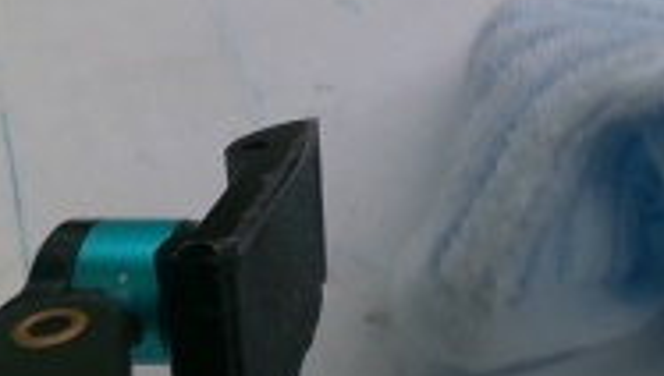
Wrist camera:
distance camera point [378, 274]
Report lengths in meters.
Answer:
Around 0.16 meters.
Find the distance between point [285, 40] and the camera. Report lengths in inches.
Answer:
Around 8 inches.
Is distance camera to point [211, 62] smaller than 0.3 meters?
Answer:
Yes.
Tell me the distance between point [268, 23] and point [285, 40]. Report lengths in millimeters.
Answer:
Around 9 millimeters.
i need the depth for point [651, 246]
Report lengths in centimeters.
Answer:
Around 16 centimeters.
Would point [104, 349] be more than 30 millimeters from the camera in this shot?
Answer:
Yes.
